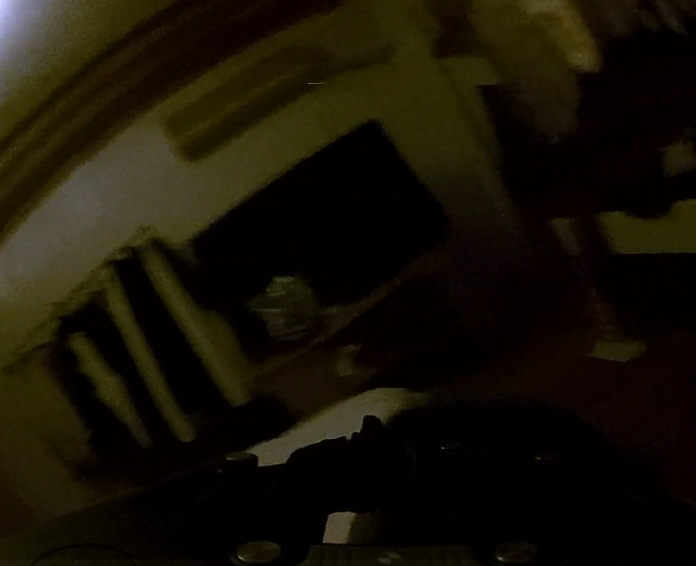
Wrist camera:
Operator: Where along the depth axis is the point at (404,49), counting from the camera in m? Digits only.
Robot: 2.15
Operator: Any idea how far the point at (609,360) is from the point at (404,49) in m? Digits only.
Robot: 1.89
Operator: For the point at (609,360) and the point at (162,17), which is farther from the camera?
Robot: point at (162,17)
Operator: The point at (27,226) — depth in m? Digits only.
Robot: 2.03
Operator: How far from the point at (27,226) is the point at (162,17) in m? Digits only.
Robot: 1.37
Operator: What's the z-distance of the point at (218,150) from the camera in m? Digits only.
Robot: 2.20
